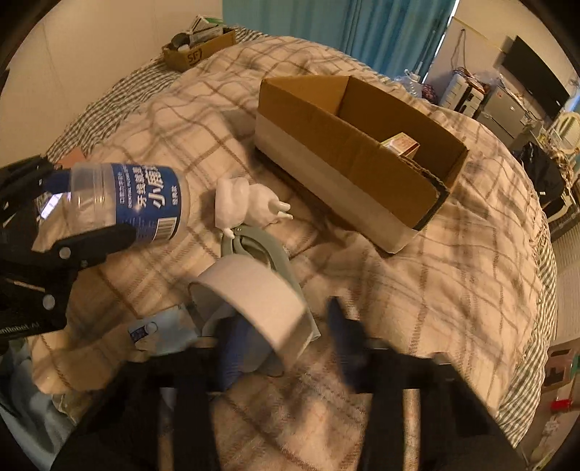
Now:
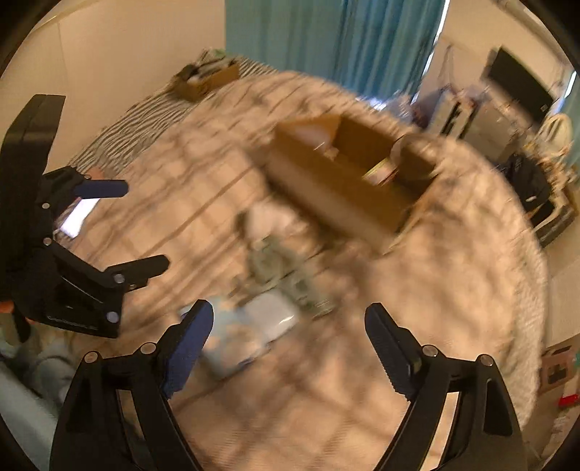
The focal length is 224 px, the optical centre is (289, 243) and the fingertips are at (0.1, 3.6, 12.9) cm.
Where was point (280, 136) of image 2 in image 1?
[268, 93]
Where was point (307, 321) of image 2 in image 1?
[290, 349]
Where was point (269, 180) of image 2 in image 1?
[253, 153]
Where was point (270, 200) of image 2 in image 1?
[251, 176]
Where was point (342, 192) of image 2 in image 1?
[347, 166]
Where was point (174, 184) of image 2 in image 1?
[136, 158]
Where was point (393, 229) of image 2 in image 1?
[417, 216]
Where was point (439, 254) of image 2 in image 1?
[462, 254]
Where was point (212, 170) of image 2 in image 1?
[183, 140]
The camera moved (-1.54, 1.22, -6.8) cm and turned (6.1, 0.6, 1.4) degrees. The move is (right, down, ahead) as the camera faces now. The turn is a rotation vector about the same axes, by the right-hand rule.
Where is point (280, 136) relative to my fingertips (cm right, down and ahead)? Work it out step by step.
In image 1: (268, 93)
Lens distortion: too large to triangulate
Estimated depth: about 28.0 cm
Right of the camera: about -1.3 cm
Down from the camera: about -14.5 cm
Offset = (right, down, depth) - fingertips = (-1.3, -14.5, 28.0) - (0.1, 3.6, 12.9) = (-1.4, -18.1, 15.1) cm
Is that point where the fingertips would close? no
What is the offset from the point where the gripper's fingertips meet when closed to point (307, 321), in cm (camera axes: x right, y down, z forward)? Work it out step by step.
In image 1: (290, 349)
Lens distortion: small
Without the rotation = (290, 349) rotated by (-6.1, -0.6, -1.4) degrees = (291, 380)
Shift in y = 380 - 321 = 59 px
Pixels from centre = 380 - 243 = 137 px
Depth = (focal length * move down - pixels from centre * move ahead) / shift = (224 * 1.22 - 137 * (-6.8)) / 59 = (273.28 - (-931.6)) / 59 = 1204.88 / 59 = 20.4 cm
Right of the camera: about 1.7 cm
Down from the camera: about 7.4 cm
Offset = (right, down, depth) - fingertips = (1.7, 7.4, 20.4) - (0.1, 3.6, 12.9) = (1.6, 3.8, 7.5) cm
Is that point where the fingertips would close? no
